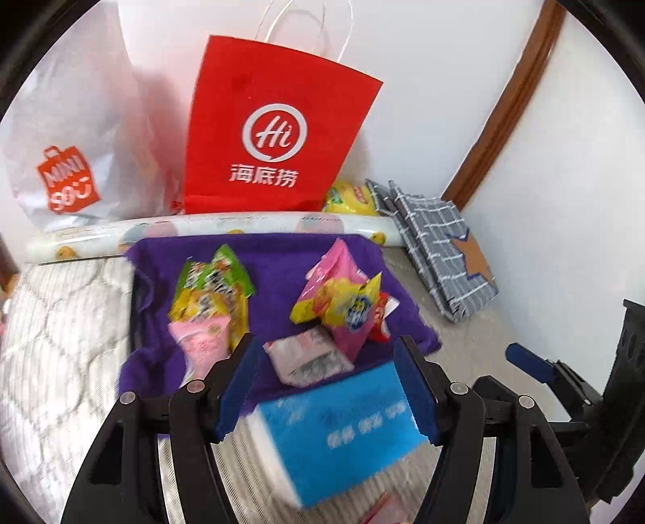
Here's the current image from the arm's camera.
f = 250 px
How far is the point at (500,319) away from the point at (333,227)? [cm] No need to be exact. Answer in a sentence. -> The straight-line distance between the point at (500,319) and the point at (333,227) is 44 cm.
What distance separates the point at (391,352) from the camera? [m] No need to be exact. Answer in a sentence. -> The point at (391,352) lies at roughly 0.29 m from the camera.
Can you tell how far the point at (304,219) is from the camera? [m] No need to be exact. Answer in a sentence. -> The range from the camera to the point at (304,219) is 0.35 m.
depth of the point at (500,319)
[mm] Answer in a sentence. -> The point at (500,319) has a depth from the camera of 466 mm.
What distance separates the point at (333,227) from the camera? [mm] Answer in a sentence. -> Along the camera's viewing axis, the point at (333,227) is 377 mm out.
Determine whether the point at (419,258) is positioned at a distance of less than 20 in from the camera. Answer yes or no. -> yes
